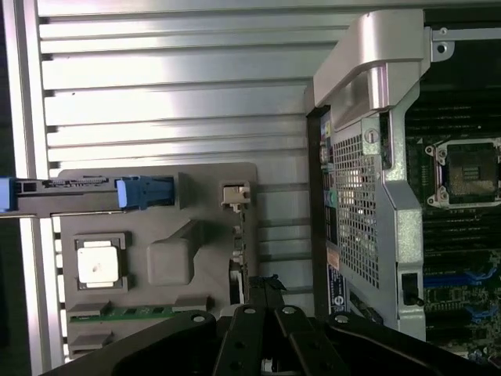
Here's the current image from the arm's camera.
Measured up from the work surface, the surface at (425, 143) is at 17 mm.
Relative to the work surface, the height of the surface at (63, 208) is 160 mm.
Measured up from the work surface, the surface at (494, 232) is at 17 mm.
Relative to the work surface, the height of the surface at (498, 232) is 17 mm.
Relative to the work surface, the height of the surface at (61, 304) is 0 mm.
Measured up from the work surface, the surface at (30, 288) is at 0 mm.
